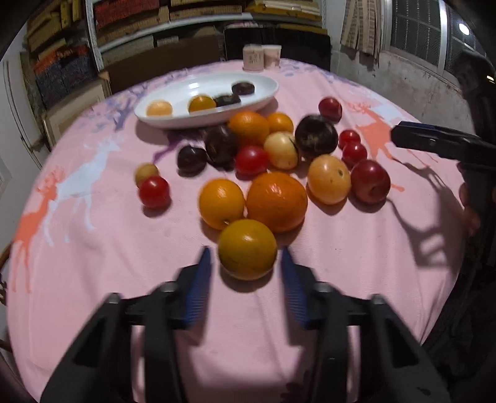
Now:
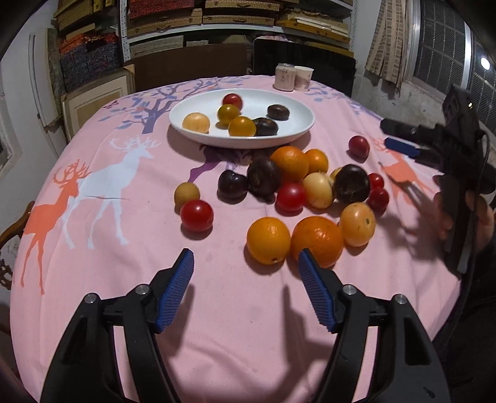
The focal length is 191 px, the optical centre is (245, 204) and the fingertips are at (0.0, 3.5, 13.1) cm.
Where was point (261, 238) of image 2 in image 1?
[210, 201]
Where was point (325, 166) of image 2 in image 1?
[290, 128]
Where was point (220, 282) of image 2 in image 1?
[177, 256]
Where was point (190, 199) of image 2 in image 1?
[147, 177]
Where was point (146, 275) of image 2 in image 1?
[111, 257]
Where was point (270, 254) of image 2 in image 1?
[220, 216]
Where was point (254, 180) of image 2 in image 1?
[211, 150]
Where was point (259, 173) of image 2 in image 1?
[214, 142]
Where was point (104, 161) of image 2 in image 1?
[78, 163]
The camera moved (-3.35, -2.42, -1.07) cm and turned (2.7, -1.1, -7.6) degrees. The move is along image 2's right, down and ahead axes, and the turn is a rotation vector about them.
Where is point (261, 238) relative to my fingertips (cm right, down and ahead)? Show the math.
Match in image 1: (210, 201)
Lens distortion: small
Corrected for the turn = (210, 201) rotated by (-2.7, 1.1, 7.6) degrees = (214, 206)
Shift in x = 214 - 261 = -47 px
Pixels from centre = 214 - 245 = -31 px
Depth = (focal length * move right - pixels from centre * move ahead) / shift = (191 * (-3.35) - (-31) * (-1.07)) / (-47) = (-639.85 - 33.17) / (-47) = -673.02 / (-47) = 14.3 cm
Right of the camera = (x - centre x) * depth / focal length = (261 - 245) * 14.3 / 191 = 1.2 cm
Down from the camera = (y - centre y) * depth / focal length = (238 - 204) * 14.3 / 191 = 2.5 cm
Offset = (right, down, depth) - fingertips = (1.2, 2.5, 14.3) - (0.0, 3.5, 13.1) = (1.2, -1.0, 1.2) cm
If I closed now, would that point be between the fingertips? maybe
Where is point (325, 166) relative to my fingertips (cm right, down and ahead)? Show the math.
Match in image 1: (290, 128)
Lens distortion: too large to triangulate
Estimated depth: about 21.6 cm
Right of the camera: about 9.9 cm
Down from the camera: about -4.6 cm
Offset = (right, down, depth) - fingertips = (9.9, -4.6, 21.6) - (0.0, 3.5, 13.1) = (9.9, -8.1, 8.5) cm
If I closed now, would that point be between the fingertips? no
